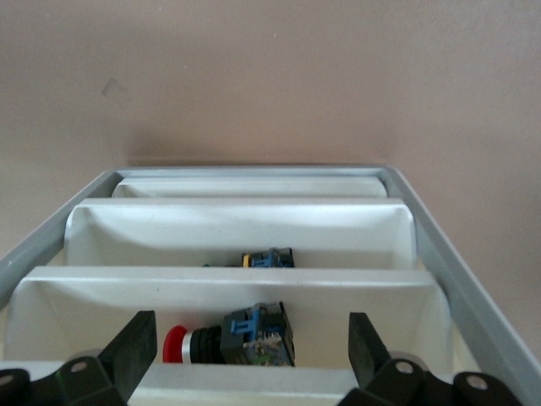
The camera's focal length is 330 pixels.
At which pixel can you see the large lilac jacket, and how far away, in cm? no large lilac jacket visible
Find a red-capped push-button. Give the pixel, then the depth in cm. <228, 337>, 19.7 centimeters
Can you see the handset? no
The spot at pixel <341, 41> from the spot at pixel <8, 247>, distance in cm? 45.0
